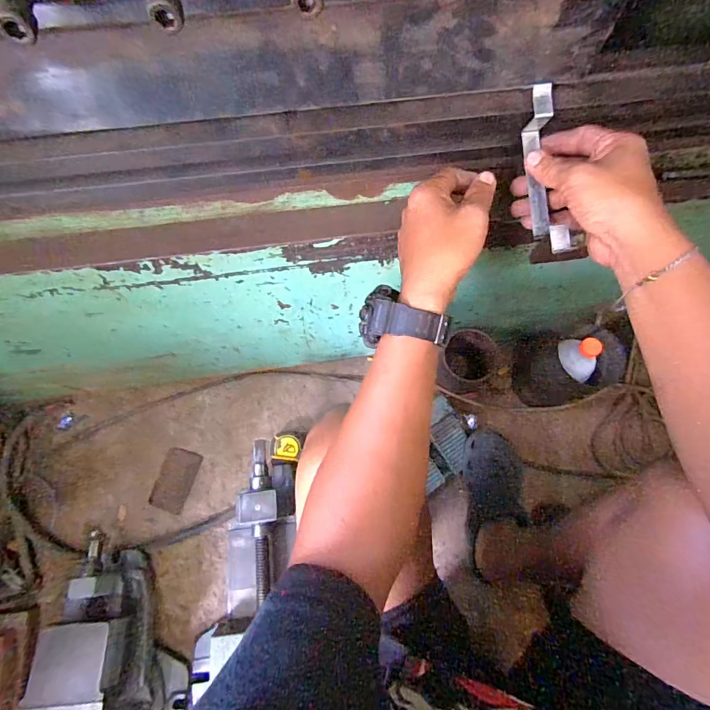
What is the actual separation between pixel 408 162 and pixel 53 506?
94.7 cm

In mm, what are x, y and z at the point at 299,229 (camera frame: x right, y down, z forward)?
(-86, -196, 623)

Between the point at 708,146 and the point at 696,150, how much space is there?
0.01 m

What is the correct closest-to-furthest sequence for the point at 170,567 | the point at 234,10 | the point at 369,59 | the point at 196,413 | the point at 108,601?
1. the point at 234,10
2. the point at 369,59
3. the point at 108,601
4. the point at 170,567
5. the point at 196,413

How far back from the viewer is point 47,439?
2.903 feet

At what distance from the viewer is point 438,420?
842 mm

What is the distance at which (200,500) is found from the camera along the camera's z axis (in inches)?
32.35

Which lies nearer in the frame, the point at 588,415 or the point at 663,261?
the point at 663,261

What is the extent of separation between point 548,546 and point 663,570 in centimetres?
32.4

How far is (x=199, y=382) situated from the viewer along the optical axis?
91.8 cm

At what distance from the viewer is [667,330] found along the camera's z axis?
11.34 inches

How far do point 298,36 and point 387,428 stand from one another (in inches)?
11.61

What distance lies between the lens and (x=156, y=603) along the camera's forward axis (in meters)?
0.77

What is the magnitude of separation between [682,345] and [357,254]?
31.6cm

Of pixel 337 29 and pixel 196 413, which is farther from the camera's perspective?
pixel 196 413

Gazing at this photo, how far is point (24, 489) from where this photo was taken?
84.5cm

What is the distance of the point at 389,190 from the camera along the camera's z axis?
1.394 ft

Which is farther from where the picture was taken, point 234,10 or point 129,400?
point 129,400

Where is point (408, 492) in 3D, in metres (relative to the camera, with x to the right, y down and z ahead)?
(0.043, 0.110, 0.326)

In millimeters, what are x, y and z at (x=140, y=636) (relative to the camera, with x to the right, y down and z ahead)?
(-371, 484, 717)

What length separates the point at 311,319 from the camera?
2.119 ft

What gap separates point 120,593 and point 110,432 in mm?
347

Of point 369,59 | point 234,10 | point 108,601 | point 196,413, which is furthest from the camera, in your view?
point 196,413
